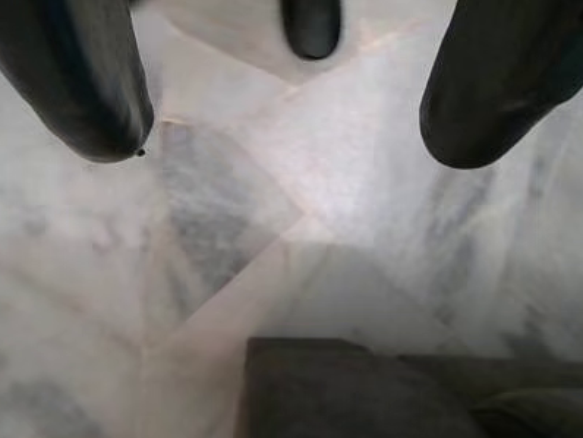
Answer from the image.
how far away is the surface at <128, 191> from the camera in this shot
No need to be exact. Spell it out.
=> sixty-one centimetres
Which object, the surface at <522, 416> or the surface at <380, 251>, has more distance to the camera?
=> the surface at <380, 251>
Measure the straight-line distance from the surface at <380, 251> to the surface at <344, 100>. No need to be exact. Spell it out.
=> nineteen centimetres
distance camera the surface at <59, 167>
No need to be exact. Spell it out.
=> fifty-nine centimetres
